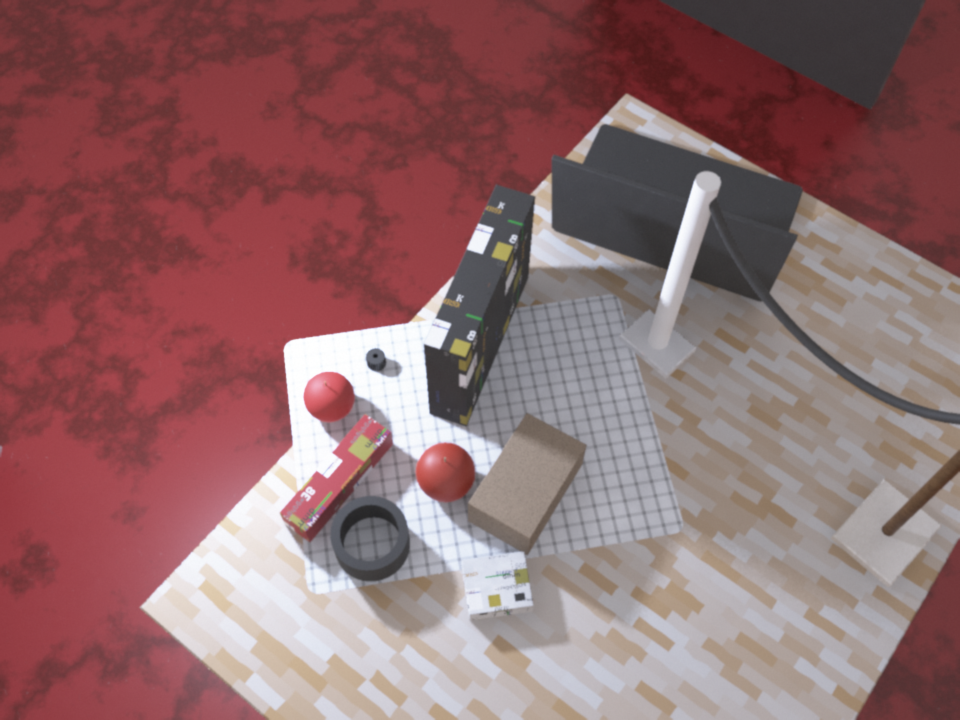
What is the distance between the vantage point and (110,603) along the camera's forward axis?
195.2 cm

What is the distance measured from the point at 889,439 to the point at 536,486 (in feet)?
1.70

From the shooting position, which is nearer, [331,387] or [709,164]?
[331,387]

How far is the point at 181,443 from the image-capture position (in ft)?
6.93

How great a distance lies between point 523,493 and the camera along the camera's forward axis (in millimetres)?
1338

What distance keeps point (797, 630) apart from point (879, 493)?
0.743 ft

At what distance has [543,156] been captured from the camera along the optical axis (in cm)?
248.9

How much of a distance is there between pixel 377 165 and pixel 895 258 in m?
1.28

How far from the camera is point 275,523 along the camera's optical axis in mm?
1388

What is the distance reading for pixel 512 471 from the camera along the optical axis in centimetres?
135.3

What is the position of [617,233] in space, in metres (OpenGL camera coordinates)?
(0.206, 0.189, -1.545)

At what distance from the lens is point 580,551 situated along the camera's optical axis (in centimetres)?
137.2

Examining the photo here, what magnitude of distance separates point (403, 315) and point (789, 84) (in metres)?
1.17

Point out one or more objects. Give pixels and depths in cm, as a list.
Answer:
- box (497, 586): 131.9 cm

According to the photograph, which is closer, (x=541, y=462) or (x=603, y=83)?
(x=541, y=462)

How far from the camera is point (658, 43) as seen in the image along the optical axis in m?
2.67

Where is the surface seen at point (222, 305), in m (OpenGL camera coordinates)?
(-0.568, 0.120, -2.276)

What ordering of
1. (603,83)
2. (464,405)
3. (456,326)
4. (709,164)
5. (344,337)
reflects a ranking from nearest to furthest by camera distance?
(456,326), (464,405), (344,337), (709,164), (603,83)
